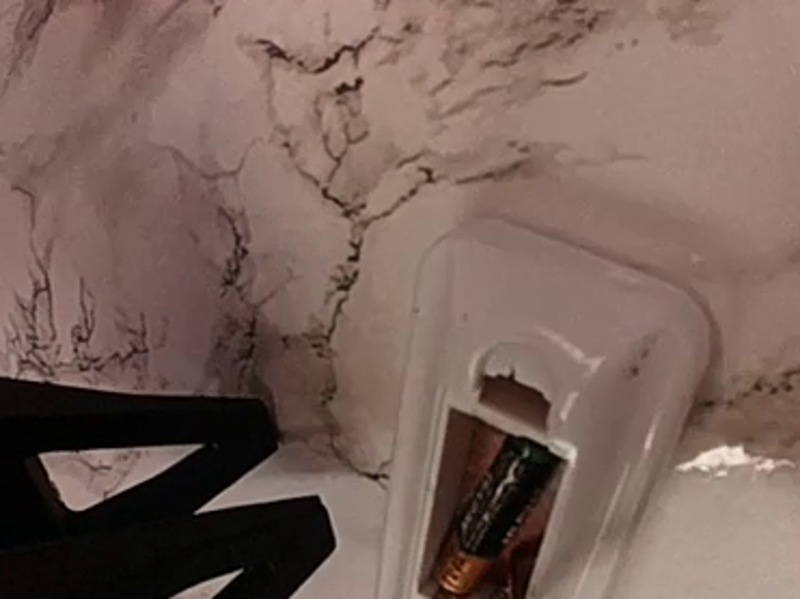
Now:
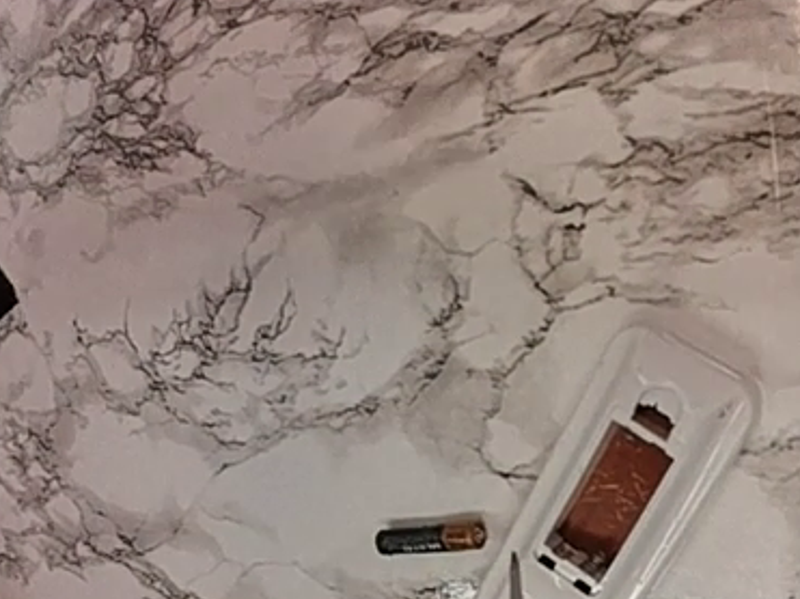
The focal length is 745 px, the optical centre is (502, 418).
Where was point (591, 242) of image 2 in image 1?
[378, 103]
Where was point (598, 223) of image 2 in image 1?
[379, 68]
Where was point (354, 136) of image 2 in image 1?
[77, 59]
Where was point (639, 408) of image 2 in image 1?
[486, 382]
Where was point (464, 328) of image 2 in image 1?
[259, 281]
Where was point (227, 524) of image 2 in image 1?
hidden
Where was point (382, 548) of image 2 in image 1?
hidden
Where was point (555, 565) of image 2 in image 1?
out of view
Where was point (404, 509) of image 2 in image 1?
hidden
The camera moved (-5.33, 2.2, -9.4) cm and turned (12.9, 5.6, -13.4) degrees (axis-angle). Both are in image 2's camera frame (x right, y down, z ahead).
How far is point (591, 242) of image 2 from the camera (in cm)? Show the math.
Match in image 1: (378, 103)
Lens distortion: too large to triangulate
Depth by eye ≈ 23.0 cm
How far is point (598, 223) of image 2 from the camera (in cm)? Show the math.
Match in image 1: (379, 68)
Lens distortion: too large to triangulate
Depth by eye ≈ 22.8 cm
